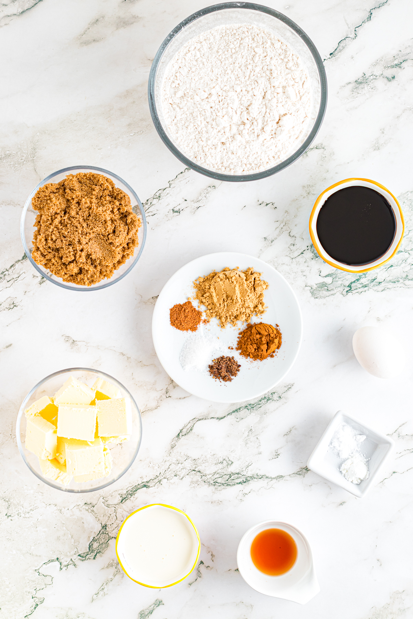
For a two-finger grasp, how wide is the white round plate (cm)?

14.5

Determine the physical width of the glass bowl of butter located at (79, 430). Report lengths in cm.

11.6

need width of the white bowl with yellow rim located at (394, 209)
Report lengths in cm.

9.0

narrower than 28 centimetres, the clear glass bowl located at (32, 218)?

yes

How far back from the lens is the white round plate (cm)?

43.9

